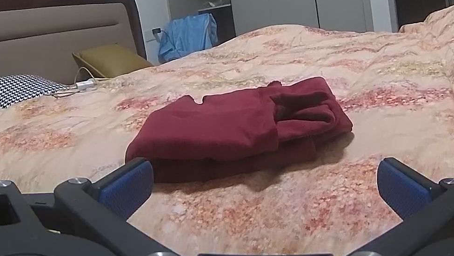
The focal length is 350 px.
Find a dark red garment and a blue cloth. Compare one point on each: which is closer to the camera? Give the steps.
Dark red garment: pixel (272, 126), depth: about 34.5 cm
Blue cloth: pixel (192, 34), depth: about 297.7 cm
Depths: 34.5 < 297.7
Answer: dark red garment
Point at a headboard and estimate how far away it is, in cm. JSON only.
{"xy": [81, 19], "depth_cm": 192.5}
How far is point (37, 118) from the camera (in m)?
0.70
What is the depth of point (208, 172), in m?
0.36
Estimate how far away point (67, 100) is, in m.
0.87
